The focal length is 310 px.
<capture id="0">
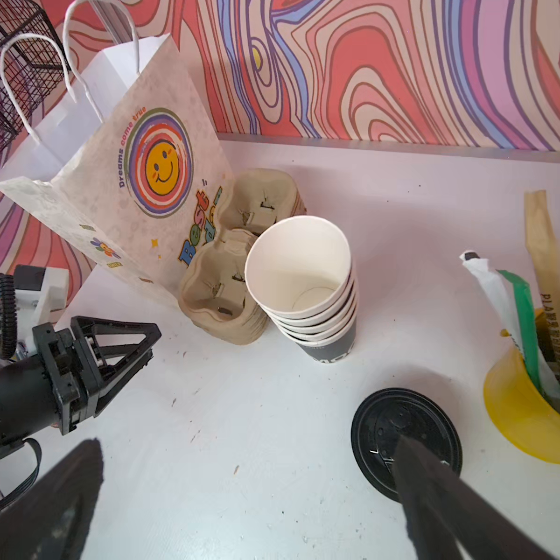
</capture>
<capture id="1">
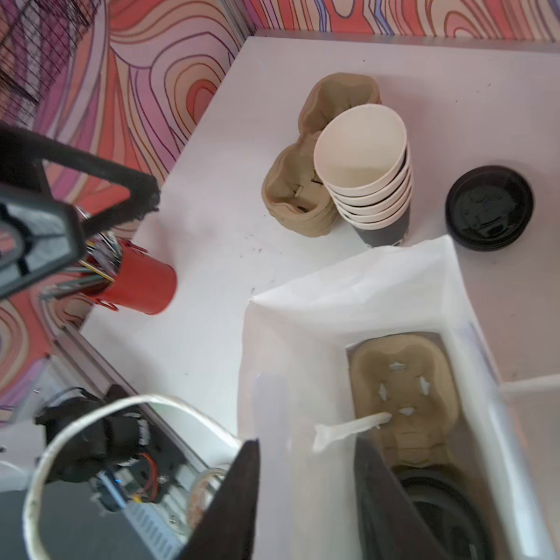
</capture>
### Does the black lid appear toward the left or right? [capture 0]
right

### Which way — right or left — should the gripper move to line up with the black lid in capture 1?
right

